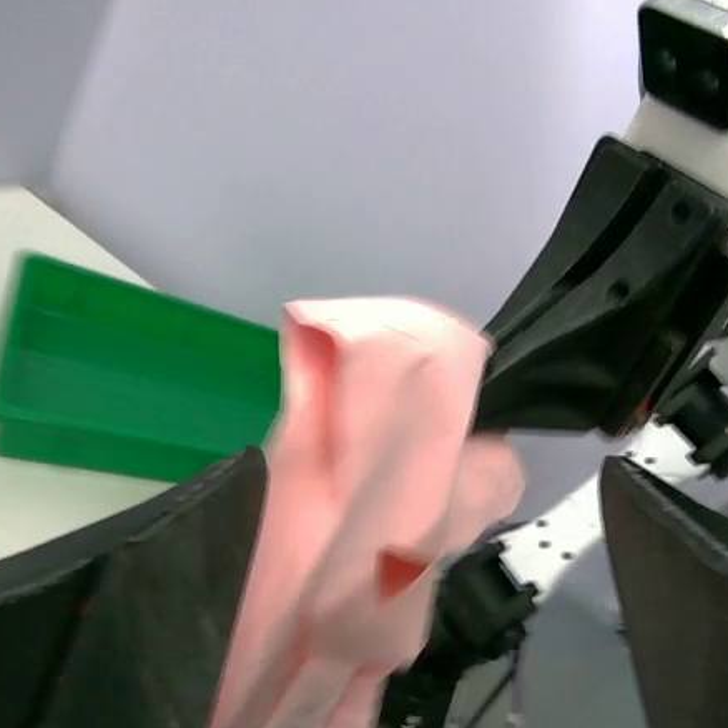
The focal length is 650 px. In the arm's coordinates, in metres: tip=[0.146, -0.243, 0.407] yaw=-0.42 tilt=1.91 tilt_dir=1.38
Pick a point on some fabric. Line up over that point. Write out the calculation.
Fabric: pixel (386, 487)
Going straight down, the gripper lands at: (310, 619)
Offset right in the picture ≈ 0.000 m
Offset up in the picture ≈ 0.020 m
Picture right, in the arm's axes = (cos(yaw), sin(yaw)) = (cos(-0.42), sin(-0.42)) = (0.913, -0.408)
Picture up, in the arm's axes = (-sin(yaw), cos(yaw)) = (0.408, 0.913)
Move = offset right * picture right + offset up * picture up = 0.000 * (0.913, -0.408) + 0.020 * (0.408, 0.913) = (0.008, 0.018) m
New position = tip + move = (0.146, -0.243) + (0.008, 0.018) = (0.154, -0.225) m
Distance to move = sqrt(0.008^2 + 0.018^2) = 0.01970 m
Lined up before moving (within 0.02 m)? 0.01970 < 0.02, so yes
